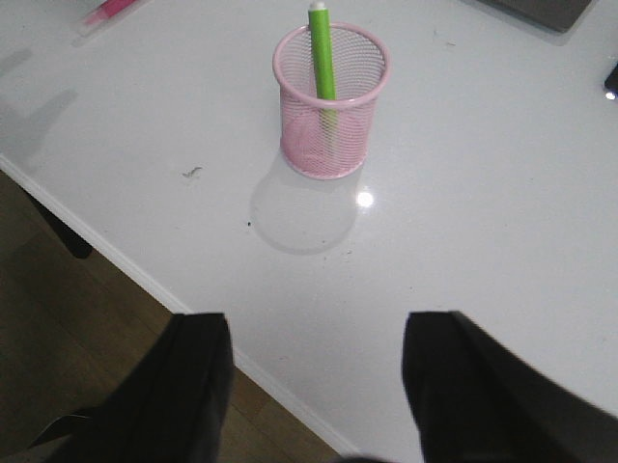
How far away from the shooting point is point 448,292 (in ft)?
1.232

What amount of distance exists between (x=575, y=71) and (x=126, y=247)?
18.62 inches

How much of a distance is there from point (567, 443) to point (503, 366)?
0.020m

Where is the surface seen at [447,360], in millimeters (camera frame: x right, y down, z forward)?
(28, 27, 94)

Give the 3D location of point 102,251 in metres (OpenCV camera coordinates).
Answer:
(-0.165, 0.025, 0.389)

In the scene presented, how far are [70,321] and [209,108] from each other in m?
0.914

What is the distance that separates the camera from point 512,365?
0.287ft

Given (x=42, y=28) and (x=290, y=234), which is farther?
(x=42, y=28)

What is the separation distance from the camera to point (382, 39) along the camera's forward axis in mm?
516

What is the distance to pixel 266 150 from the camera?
440 mm

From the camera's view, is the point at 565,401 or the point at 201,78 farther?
the point at 201,78

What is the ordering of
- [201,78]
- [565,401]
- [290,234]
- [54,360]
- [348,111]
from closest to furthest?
[565,401], [348,111], [290,234], [201,78], [54,360]

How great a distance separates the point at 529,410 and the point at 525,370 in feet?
0.038

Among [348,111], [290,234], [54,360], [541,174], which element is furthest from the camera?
[54,360]

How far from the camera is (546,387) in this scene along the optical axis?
0.081m

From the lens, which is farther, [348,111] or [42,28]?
[42,28]

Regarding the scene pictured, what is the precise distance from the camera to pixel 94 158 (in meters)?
0.430

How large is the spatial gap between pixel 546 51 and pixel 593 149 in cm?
13.1

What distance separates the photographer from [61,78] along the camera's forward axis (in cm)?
47.7

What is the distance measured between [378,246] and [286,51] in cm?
17.2

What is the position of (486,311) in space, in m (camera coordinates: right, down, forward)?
(0.139, 0.070, 0.369)

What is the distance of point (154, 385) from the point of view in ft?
0.285

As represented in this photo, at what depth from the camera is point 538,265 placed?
0.389 meters
